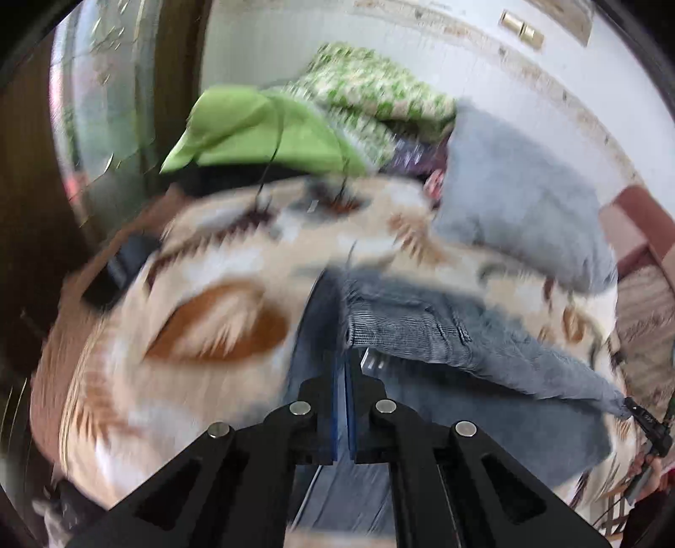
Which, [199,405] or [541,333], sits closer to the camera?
[199,405]

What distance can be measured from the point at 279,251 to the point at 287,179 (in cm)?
13.7

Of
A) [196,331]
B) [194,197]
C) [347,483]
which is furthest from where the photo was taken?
[194,197]

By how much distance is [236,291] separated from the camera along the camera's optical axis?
28.0 centimetres

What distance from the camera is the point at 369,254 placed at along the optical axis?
0.39 m

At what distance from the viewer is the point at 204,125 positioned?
12.89 inches

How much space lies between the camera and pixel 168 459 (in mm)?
156

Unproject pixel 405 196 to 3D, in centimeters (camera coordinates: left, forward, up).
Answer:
(-15.1, 53.2, 20.8)

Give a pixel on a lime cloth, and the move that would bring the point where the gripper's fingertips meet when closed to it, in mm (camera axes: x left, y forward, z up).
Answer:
(253, 131), offset (141, 233, 304)

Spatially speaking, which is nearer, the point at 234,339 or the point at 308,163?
the point at 234,339

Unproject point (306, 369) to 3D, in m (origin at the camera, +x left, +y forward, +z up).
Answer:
(0.029, 0.239, -0.076)

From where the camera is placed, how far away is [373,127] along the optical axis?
18.38 inches

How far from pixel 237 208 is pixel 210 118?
17.5 centimetres

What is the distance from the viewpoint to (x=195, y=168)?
35.6 centimetres

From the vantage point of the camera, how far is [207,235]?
32.2 cm

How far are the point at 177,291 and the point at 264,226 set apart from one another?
0.555 ft

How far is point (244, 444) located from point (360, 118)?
560 millimetres

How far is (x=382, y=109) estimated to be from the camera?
0.45 meters
